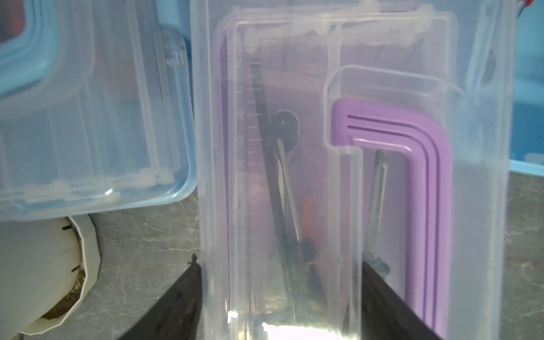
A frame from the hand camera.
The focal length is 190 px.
Q1. If you measured from the camera, would the spot at pixel (155,263) or the spot at pixel (402,310) be closer?
A1. The spot at pixel (402,310).

Q2. I need to know if the spot at pixel (159,288) is closer than 0.4 metres to the camera. True or false?
A2. True.

Q3. How far away from the viewer does the spot at pixel (154,215) sit?
A3. About 0.221 metres.

Q4. Tell me the distance between the camera and the spot at pixel (82,309).
A4. About 0.234 metres.

Q5. Depth to the spot at pixel (165,237), please.
A5. About 0.222 metres.

